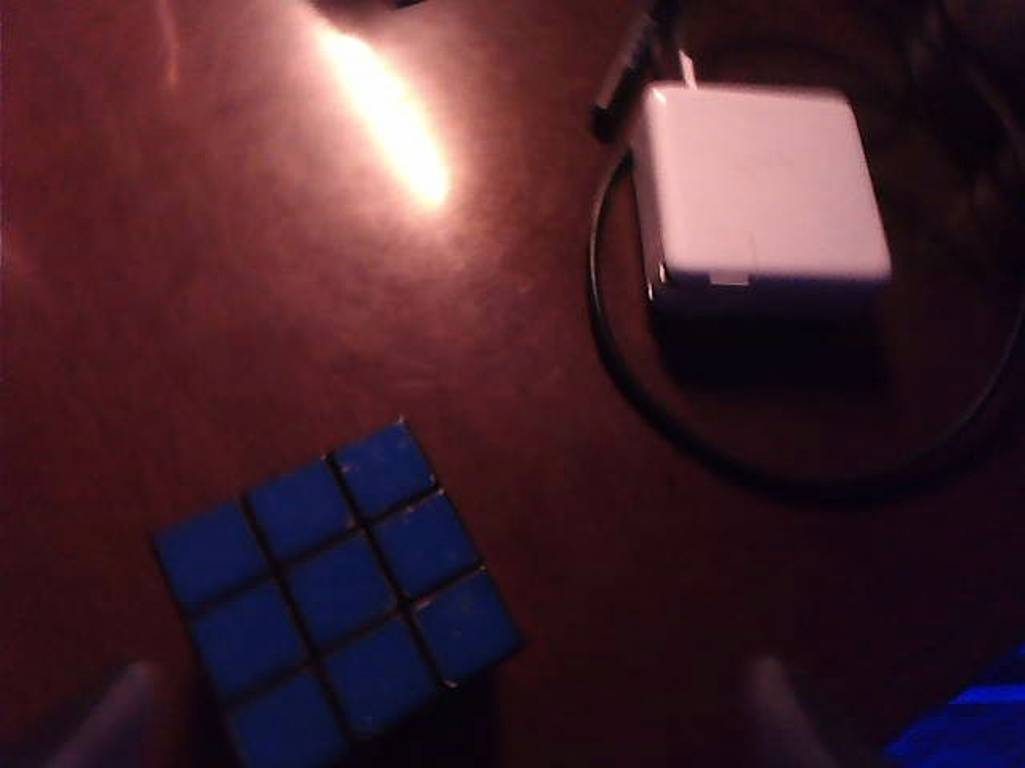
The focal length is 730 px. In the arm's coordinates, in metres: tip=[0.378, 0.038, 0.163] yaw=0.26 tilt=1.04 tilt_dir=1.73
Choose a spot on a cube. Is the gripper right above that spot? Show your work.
Cube: at (338, 594)
Where the gripper would land: (430, 696)
Gap right in the image ≈ -0.020 m
Gap up in the image ≈ 0.018 m
Image right, in the arm's axes = (cos(yaw), sin(yaw)) = (cos(0.26), sin(0.26)) = (0.966, 0.257)
Image up, in the arm's axes = (-sin(yaw), cos(yaw)) = (-0.257, 0.966)
Move = gap right × image right + gap up × image up = -0.020 × (0.966, 0.257) + 0.018 × (-0.257, 0.966) = (-0.024, 0.012) m
Target = tip + move = (0.378, 0.038) + (-0.024, 0.012) = (0.354, 0.050) m
Length of the move = √((-0.024)² + 0.012²) = 0.027 m
Lined up (within 0.02 m)? 0.027 ≥ 0.02, so no
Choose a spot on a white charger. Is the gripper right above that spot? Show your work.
White charger: at (761, 183)
Where the gripper would land: (430, 696)
Gap right in the image ≈ 0.100 m
Gap up in the image ≈ 0.165 m
Image right, in the arm's axes = (cos(yaw), sin(yaw)) = (cos(0.26), sin(0.26)) = (0.966, 0.257)
Image up, in the arm's axes = (-sin(yaw), cos(yaw)) = (-0.257, 0.966)
Move = gap right × image right + gap up × image up = 0.100 × (0.966, 0.257) + 0.165 × (-0.257, 0.966) = (0.054, 0.185) m
Target = tip + move = (0.378, 0.038) + (0.054, 0.185) = (0.432, 0.223) m
Length of the move = √(0.054² + 0.185²) = 0.193 m
Lined up (within 0.02 m)? 0.193 ≥ 0.02, so no
